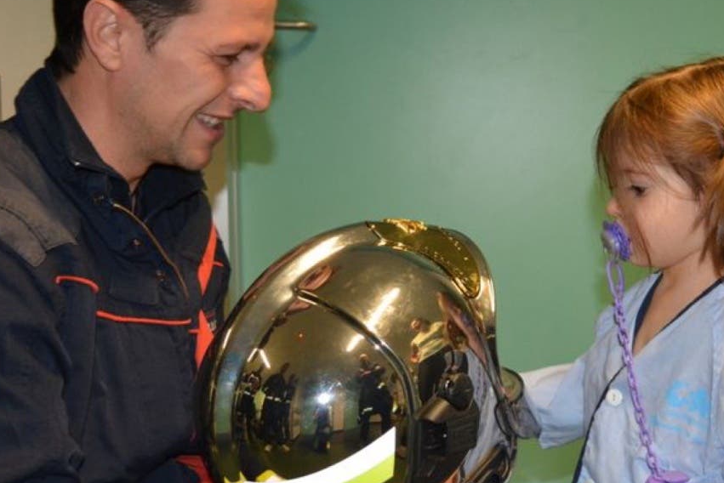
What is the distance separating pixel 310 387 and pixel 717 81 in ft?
2.05

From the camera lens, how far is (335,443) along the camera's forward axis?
2.68 ft

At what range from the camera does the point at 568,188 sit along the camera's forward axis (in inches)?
97.7

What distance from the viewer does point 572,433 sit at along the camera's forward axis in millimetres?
1294

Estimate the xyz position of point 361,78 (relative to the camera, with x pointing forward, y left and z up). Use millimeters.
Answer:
(2510, 2, 368)

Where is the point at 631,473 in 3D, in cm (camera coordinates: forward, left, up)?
(114, -28, -24)

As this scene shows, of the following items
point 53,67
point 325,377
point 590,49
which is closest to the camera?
point 325,377

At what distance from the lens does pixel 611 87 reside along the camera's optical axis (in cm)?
245

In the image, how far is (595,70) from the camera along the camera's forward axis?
8.03 feet

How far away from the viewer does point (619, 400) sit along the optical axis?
117cm

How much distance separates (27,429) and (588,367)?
0.71m

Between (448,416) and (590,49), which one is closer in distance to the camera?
(448,416)

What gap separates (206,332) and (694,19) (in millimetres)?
1718

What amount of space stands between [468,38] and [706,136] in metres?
1.37

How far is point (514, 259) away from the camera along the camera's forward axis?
252cm

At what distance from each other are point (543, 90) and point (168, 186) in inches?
59.5

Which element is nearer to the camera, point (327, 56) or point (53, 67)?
point (53, 67)

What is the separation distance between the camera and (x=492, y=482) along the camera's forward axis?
35.8 inches

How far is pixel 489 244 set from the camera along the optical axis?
2.52 metres

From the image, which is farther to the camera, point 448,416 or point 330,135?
point 330,135

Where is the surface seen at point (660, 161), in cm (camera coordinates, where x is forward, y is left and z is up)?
(116, -31, 8)

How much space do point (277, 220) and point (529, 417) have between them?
138 centimetres

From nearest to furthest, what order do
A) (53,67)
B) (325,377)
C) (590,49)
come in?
(325,377) → (53,67) → (590,49)
